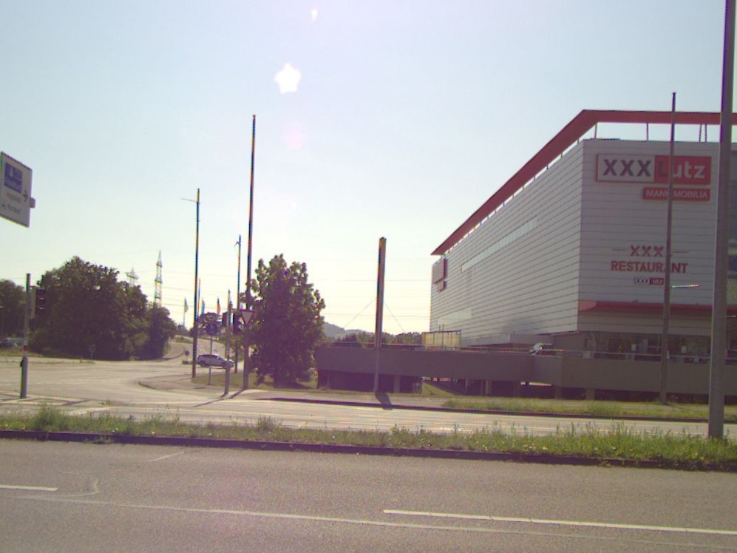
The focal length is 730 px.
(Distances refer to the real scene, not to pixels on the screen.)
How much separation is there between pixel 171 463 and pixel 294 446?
7.61ft

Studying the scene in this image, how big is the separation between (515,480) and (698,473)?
266 centimetres

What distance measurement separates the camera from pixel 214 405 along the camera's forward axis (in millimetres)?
18304

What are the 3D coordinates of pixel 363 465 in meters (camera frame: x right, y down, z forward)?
(-0.07, 2.20, 8.73)

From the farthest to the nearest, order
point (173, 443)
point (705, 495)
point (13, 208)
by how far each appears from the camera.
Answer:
point (13, 208) → point (173, 443) → point (705, 495)

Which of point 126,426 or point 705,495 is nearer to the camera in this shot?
point 705,495

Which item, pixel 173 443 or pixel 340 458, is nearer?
pixel 340 458

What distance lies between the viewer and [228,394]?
2581 cm

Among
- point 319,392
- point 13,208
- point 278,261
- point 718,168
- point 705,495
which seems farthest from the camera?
point 278,261

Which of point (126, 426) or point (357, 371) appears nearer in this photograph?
point (126, 426)

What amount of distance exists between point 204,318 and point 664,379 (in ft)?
68.6

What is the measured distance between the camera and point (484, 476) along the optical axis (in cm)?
862

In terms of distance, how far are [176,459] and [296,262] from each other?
37307mm

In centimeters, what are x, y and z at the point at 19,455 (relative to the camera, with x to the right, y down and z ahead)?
(-415, 204, 810)

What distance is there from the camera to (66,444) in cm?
925

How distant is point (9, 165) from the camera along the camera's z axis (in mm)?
20410

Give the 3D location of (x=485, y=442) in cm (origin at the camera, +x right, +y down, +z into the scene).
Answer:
(161, 224, 1033)

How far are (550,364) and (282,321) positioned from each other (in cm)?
1632

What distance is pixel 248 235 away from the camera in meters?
31.3

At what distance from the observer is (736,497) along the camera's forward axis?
314 inches

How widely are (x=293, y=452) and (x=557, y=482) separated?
3408mm

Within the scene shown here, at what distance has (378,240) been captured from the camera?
29.7 m

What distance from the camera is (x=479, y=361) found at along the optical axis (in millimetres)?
37744
